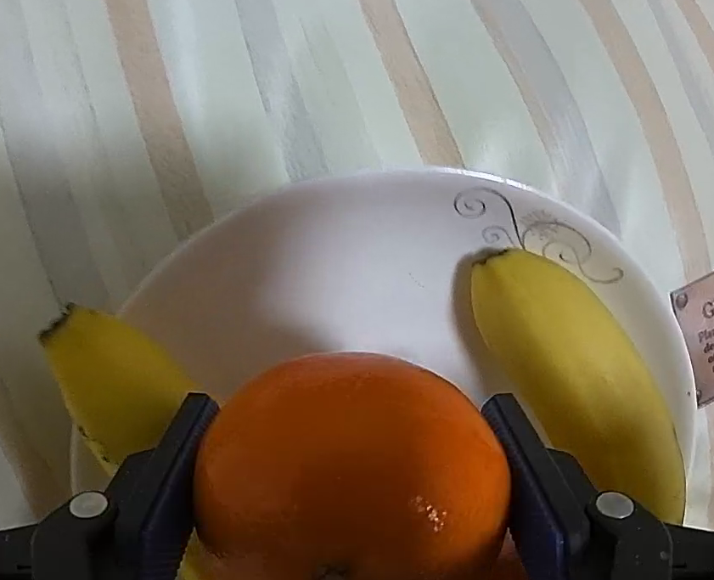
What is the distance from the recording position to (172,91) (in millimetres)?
112

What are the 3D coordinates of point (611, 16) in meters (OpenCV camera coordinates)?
(0.077, -0.080, 0.125)

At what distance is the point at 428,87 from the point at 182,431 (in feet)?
0.314

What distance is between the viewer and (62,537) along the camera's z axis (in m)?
0.062

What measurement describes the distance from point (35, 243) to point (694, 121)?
189 millimetres

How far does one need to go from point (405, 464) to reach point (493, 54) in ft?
0.337

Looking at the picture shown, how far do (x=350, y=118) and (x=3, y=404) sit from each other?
11.6 centimetres

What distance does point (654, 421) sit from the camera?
111mm

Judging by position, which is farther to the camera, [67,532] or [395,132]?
[395,132]

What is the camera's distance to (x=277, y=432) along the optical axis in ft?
0.252

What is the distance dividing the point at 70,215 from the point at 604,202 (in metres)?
0.136

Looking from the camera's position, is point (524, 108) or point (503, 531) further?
point (524, 108)

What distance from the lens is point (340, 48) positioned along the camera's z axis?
117mm

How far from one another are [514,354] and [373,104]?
6.9cm

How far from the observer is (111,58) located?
0.110 meters

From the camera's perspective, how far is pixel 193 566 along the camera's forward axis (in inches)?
4.07

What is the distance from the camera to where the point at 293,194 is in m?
0.113

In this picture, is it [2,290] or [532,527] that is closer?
[532,527]

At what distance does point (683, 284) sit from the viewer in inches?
5.17

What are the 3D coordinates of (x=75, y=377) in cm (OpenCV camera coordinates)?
(-6.3, 2.0, 10.3)

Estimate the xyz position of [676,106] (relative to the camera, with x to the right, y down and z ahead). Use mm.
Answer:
(97, -54, 127)
